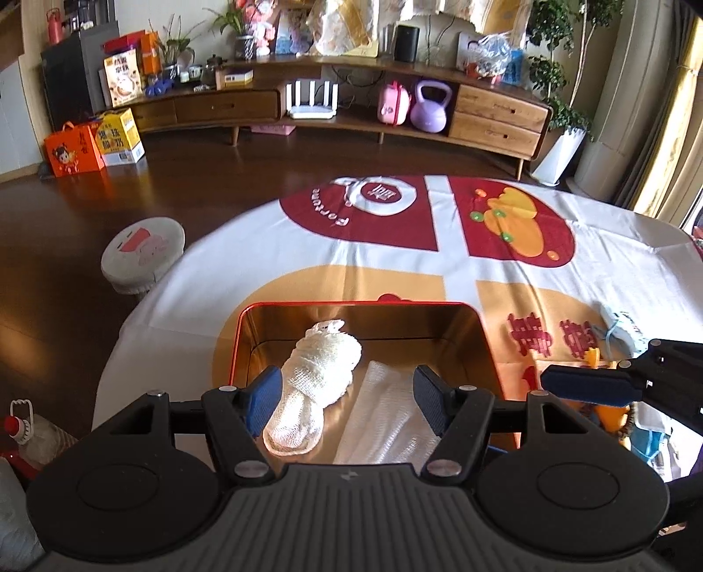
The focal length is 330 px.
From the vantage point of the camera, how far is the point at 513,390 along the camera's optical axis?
26.4cm

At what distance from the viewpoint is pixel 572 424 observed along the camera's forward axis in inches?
2.61

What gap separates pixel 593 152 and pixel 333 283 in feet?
6.31

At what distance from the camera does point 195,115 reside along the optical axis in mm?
1401

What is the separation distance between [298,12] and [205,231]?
1242 millimetres

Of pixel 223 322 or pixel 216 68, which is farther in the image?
pixel 216 68

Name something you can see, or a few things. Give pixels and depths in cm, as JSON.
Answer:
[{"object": "red-rimmed tin box", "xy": [351, 305], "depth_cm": 24.6}, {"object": "white cloth", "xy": [263, 268], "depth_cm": 34.4}]

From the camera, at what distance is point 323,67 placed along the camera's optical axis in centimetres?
139.7

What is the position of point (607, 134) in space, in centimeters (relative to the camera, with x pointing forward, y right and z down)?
(123.5, 144.0, -88.2)

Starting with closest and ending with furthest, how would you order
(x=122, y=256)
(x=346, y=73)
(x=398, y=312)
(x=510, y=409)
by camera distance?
(x=510, y=409) → (x=398, y=312) → (x=122, y=256) → (x=346, y=73)

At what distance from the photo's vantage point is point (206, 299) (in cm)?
31.1

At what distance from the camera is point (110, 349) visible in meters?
0.82

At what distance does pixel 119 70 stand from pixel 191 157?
75.0cm

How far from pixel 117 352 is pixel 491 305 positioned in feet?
1.28

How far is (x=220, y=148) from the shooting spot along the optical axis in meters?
1.56

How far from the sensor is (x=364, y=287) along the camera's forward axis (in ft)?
1.10

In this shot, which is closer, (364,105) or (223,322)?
(223,322)

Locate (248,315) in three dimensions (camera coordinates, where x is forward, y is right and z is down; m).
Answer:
(0.235, -0.073, 0.016)
